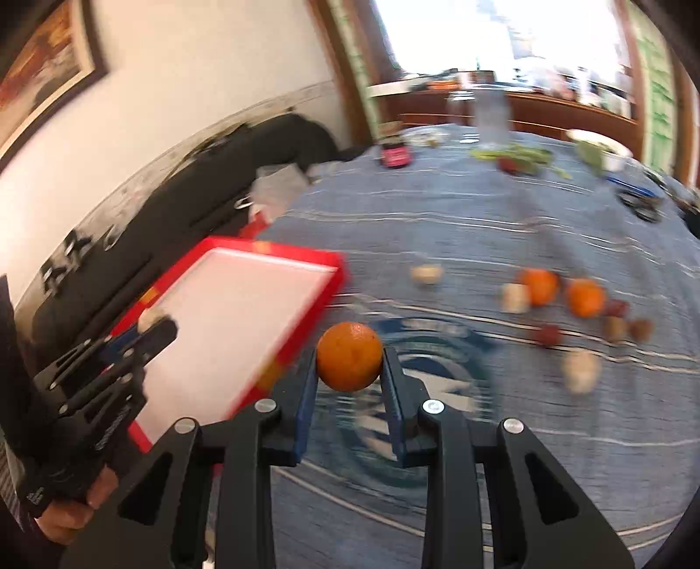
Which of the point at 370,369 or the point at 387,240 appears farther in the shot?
the point at 387,240

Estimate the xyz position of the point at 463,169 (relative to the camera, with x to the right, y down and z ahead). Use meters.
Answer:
(0.204, -0.209, 0.406)

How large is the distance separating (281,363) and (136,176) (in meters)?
1.283

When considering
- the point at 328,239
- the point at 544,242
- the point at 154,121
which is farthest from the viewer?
the point at 154,121

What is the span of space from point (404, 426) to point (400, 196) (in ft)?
1.215

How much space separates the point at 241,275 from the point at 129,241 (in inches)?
34.33

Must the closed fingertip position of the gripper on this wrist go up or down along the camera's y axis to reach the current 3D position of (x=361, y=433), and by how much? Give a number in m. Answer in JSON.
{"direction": "down", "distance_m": 0.062}

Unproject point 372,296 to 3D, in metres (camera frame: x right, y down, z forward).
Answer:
(0.024, 0.007, 0.257)

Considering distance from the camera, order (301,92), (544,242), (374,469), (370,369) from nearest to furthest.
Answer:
(370,369) < (374,469) < (544,242) < (301,92)

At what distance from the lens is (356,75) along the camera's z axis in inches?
46.59

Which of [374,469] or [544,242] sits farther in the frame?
[544,242]

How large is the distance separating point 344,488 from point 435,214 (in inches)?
12.45

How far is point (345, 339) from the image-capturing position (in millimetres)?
109

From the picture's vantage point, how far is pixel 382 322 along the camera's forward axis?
232 millimetres

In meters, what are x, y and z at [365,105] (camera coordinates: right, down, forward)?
(0.110, -1.080, 1.318)

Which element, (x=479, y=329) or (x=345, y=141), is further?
(x=345, y=141)

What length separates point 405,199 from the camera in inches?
14.89

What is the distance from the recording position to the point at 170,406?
0.669 ft

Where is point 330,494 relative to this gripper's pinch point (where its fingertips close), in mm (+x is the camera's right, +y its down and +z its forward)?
(-11, 96, 8)

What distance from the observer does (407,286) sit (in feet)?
0.833

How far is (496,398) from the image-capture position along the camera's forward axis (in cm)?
15.5

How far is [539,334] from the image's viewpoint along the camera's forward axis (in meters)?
0.165

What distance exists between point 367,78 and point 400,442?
1.634 m

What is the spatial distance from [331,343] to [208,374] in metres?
0.182

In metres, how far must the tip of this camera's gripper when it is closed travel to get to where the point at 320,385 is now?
0.085

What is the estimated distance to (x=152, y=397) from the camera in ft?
0.702

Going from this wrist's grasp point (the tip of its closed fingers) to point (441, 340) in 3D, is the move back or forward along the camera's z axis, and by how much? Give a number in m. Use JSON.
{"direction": "forward", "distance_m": 0.074}
